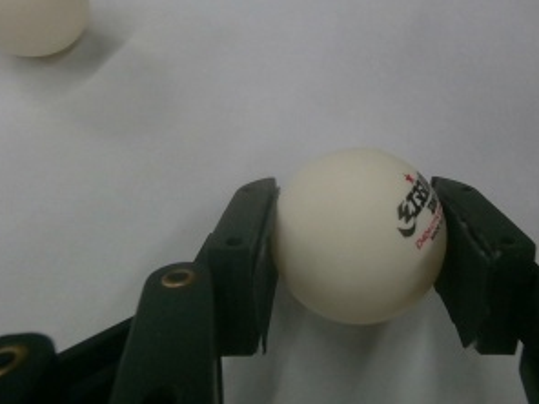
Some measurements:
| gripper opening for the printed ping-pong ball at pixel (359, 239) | 3 cm. |
